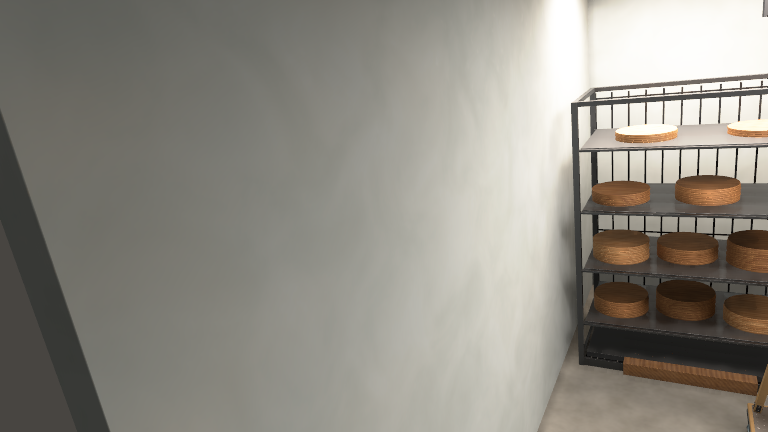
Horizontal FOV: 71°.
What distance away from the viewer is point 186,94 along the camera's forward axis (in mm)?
925

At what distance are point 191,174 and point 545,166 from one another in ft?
8.636

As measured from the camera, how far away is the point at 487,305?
7.734 ft

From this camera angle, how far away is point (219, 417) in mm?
1013

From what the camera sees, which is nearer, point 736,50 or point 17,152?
point 17,152

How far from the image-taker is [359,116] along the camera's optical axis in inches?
55.35

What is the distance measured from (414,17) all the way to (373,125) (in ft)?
1.421

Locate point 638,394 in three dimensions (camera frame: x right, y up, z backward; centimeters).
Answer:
(163.1, -114.4, -343.5)

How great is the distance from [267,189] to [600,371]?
3329mm

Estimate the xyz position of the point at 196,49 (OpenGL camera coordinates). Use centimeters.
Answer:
(-32.9, 29.2, -94.0)

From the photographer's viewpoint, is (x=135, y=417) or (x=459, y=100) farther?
(x=459, y=100)

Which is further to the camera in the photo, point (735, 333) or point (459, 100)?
point (735, 333)

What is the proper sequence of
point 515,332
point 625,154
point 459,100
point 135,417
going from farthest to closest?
point 625,154
point 515,332
point 459,100
point 135,417

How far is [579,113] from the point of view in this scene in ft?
13.516

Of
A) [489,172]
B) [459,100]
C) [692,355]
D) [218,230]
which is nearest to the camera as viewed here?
[218,230]

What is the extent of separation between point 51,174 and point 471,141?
1.623m

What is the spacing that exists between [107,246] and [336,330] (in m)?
0.659

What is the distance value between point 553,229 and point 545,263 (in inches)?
11.08

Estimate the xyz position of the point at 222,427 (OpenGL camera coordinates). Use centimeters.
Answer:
(-30.8, -40.3, -102.1)

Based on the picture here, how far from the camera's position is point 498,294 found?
2.490 m

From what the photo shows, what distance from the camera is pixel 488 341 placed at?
2385mm

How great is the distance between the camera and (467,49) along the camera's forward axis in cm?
205.7

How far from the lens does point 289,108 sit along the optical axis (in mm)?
1161
